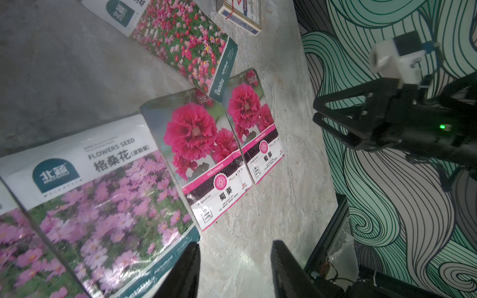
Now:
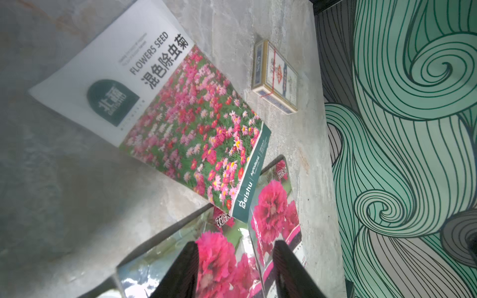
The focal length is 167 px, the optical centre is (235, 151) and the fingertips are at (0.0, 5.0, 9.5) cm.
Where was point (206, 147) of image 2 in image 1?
[183, 47]
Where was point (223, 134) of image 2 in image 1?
[195, 41]
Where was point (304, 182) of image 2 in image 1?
[280, 95]
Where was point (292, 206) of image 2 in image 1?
[265, 108]
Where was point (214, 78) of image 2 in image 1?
[183, 0]
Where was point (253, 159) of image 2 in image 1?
[222, 62]
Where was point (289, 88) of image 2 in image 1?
[250, 9]
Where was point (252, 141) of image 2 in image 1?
[220, 49]
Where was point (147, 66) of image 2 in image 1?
out of view
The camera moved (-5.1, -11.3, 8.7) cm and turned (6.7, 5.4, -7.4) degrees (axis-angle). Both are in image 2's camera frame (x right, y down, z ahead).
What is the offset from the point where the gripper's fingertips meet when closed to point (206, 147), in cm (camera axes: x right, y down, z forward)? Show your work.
Same point in image 1: (183, 47)
Lens distortion: small, but non-square pixels can throw off triangulation
Depth by eye ≈ 15.1 cm
Right of the camera = (x - centre x) · depth / focal length = (206 - 235) · 15.1 / 167 = -2.6 cm
Down from the camera = (y - centre y) · depth / focal length = (147 - 151) · 15.1 / 167 = -0.4 cm
From the fingertips = (right, down, depth) - fingertips = (-2.6, -0.4, 15.1) - (0.0, 5.0, 9.5) = (-2.6, -5.4, 5.6) cm
Between the fingers? no
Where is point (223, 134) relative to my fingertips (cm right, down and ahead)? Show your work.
Same point in image 1: (195, 41)
Lens distortion: small, but non-square pixels can throw off triangulation
Depth by eye ≈ 16.5 cm
Right of the camera = (x - centre x) · depth / focal length = (223 - 235) · 16.5 / 167 = -1.2 cm
Down from the camera = (y - centre y) · depth / focal length = (134 - 151) · 16.5 / 167 = -1.7 cm
From the fingertips = (right, down, depth) - fingertips = (-1.2, -1.7, 16.5) - (0.0, 5.0, 9.5) = (-1.2, -6.7, 7.0) cm
Between the fingers? no
